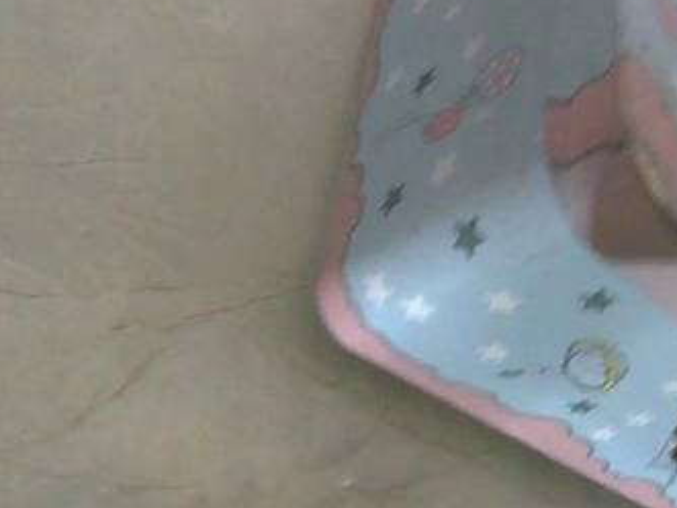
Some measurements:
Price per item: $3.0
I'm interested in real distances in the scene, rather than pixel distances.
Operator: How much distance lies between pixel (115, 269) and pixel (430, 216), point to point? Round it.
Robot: Roughly 6cm.
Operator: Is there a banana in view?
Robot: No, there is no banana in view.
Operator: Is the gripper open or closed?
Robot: Can't tell; no gripper is clearly visible.
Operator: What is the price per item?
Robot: The price is $3.0 per item.
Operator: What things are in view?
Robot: A light blue, pink-edged item with stars and other printed designs lies on a beige, veined surface.
